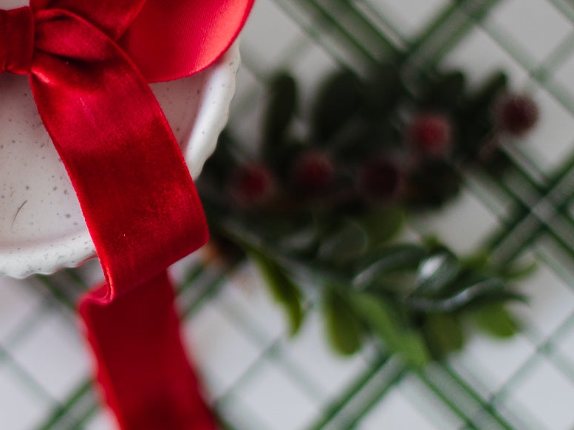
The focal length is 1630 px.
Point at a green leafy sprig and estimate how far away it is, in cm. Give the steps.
Pixel: (370, 207)
Opposite edges: (223, 137), (521, 295)
Span in pixels = √((521 - 223)² + (295 - 137)²) = 337 px
Real span ≈ 8.6 cm
Depth = focal length · real span / span in pixels = 1630 · 8.6 / 337 = 41.6 cm
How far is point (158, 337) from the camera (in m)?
0.412
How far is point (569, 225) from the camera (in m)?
0.425
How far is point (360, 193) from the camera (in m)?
0.416
